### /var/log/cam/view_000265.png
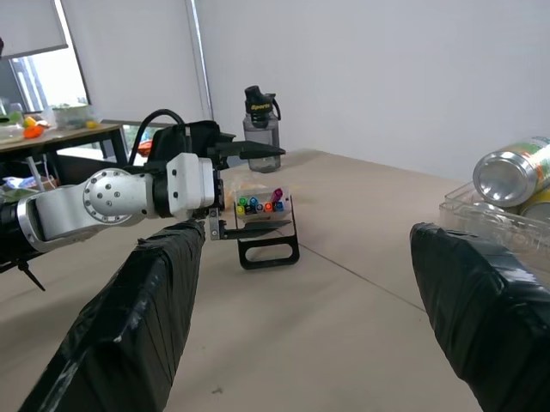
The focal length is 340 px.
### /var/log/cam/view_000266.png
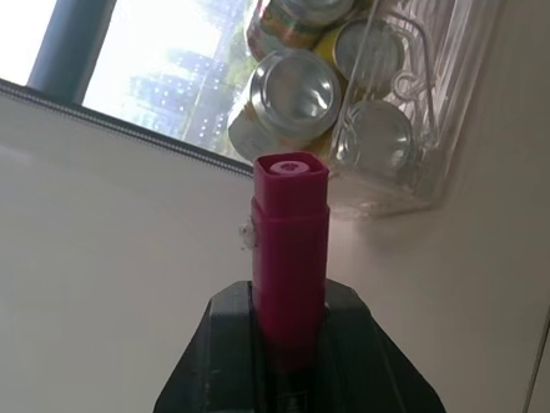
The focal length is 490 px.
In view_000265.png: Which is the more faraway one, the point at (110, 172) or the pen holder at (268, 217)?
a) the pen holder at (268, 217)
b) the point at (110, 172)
a)
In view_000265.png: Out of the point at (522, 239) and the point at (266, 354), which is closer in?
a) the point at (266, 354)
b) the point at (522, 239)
a)
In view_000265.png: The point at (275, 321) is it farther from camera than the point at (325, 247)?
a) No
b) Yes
a)
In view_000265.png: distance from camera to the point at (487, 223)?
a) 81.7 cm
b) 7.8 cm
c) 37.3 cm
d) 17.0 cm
c)
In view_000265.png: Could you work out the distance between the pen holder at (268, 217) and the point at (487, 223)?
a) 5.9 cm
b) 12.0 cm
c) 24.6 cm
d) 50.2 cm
c)
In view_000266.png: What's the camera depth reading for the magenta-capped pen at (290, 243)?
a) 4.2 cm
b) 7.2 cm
b)
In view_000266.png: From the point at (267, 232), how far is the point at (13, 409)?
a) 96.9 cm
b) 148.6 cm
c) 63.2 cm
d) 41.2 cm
c)
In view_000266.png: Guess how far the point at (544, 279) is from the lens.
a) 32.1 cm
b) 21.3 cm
b)
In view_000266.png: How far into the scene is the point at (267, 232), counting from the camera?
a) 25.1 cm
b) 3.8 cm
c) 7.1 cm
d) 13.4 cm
c)
